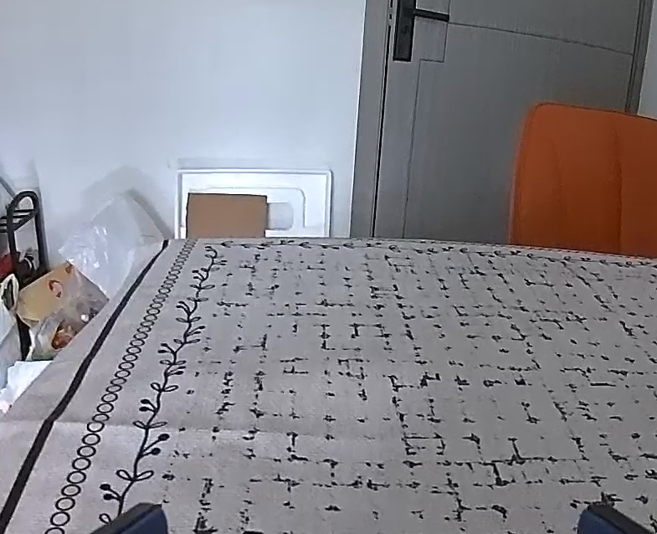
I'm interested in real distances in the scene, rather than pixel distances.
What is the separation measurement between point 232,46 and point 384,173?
0.595m

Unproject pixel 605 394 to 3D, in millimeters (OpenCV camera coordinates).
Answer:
(198, 87, 408)

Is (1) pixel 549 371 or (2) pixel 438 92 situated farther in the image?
(2) pixel 438 92

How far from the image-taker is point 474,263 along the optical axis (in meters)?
0.635

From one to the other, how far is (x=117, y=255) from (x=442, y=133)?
100.6 centimetres

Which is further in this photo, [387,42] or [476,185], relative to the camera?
[476,185]

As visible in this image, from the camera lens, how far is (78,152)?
5.976ft

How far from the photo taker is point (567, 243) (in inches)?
35.36

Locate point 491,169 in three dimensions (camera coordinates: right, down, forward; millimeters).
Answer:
(497, -310, 1872)

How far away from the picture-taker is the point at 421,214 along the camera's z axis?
191.7cm

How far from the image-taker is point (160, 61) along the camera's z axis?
5.706ft

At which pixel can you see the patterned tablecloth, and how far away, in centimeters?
(382, 388), 40.0 centimeters

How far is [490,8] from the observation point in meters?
1.699

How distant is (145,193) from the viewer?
1.877 meters

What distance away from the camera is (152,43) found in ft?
5.639

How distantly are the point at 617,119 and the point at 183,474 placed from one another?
94.5cm

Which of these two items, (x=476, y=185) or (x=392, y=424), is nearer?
(x=392, y=424)

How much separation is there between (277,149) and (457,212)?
584mm
